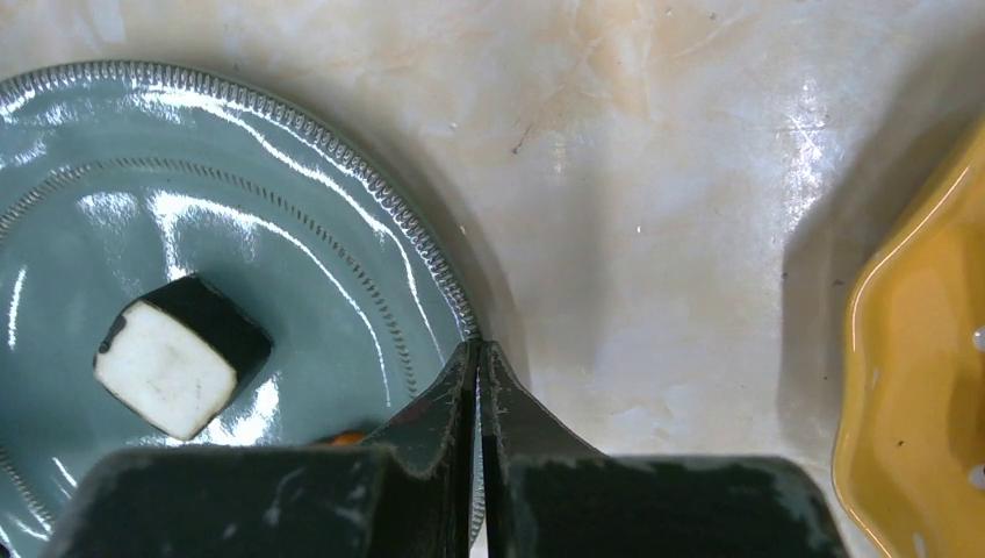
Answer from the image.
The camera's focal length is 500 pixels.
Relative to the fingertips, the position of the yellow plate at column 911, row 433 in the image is lower.
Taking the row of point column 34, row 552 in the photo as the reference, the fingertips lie above it.
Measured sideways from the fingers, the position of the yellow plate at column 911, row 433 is 11.0 centimetres to the right.
